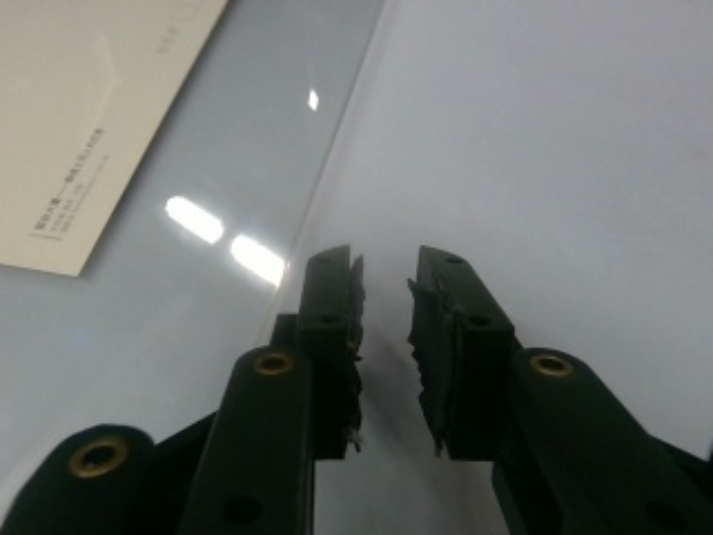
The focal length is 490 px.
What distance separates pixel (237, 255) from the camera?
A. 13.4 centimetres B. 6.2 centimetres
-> A.
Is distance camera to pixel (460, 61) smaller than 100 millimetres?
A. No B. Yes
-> A.
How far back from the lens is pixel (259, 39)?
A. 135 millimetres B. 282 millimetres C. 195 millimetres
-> C.
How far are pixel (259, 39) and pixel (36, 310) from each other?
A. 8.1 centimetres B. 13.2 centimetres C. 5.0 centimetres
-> B.
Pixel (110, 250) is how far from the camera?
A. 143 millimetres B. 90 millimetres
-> A.
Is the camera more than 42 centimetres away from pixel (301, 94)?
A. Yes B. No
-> B.
